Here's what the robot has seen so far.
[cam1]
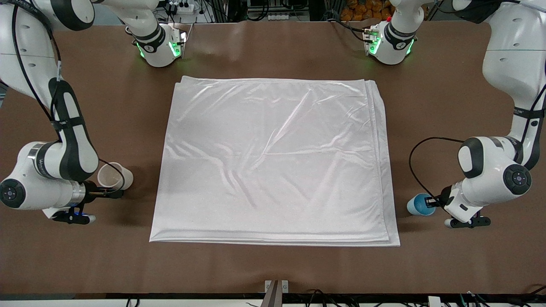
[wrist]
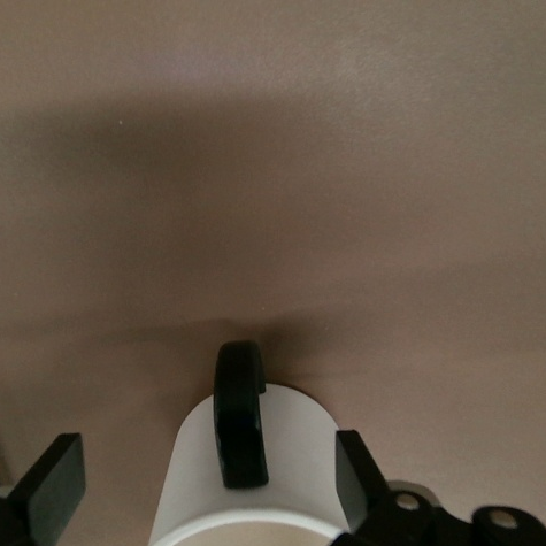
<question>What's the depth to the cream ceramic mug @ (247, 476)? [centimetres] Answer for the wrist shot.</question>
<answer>15.1 centimetres</answer>
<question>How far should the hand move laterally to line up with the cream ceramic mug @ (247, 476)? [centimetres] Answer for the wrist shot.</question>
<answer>Right by 1.3 centimetres</answer>
